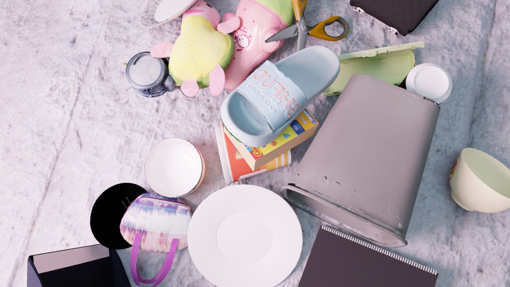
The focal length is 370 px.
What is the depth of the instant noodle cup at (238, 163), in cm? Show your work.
Edge pixels: (218, 151), (290, 151)
Actual size: about 13.4 cm
Apparent size = 290 - 218 = 72 px
Distance = focal length * actual size / apparent size = 370 * 13.4 / 72 = 68.9 cm
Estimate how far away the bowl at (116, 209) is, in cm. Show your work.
Edge pixels: (127, 182), (108, 248)
Actual size: about 13.1 cm
Apparent size = sqrt((127 - 108)^2 + (248 - 182)^2) = 69 px
Distance = focal length * actual size / apparent size = 370 * 13.1 / 69 = 70.2 cm
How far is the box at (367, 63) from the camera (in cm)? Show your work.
Edge pixels: (322, 94), (424, 42)
Actual size: about 21.8 cm
Apparent size = sqrt((424 - 322)^2 + (94 - 42)^2) = 114 px
Distance = focal length * actual size / apparent size = 370 * 21.8 / 114 = 70.8 cm
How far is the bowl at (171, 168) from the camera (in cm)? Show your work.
Edge pixels: (144, 167), (205, 167)
Actual size: about 11.8 cm
Apparent size = 205 - 144 = 61 px
Distance = focal length * actual size / apparent size = 370 * 11.8 / 61 = 71.6 cm
